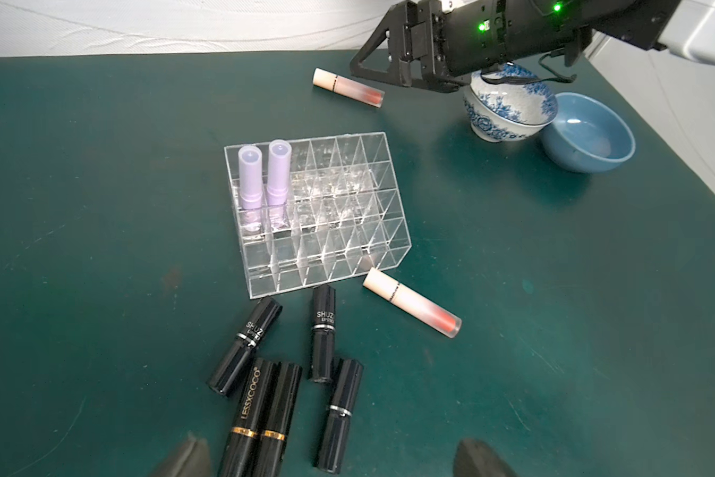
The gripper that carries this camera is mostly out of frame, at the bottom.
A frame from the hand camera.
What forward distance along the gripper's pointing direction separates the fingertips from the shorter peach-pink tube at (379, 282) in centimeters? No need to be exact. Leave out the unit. 22
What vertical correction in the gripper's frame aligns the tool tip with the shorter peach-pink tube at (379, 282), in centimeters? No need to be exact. 8 down
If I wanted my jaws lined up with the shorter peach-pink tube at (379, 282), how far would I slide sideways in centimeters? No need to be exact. 4 to the right
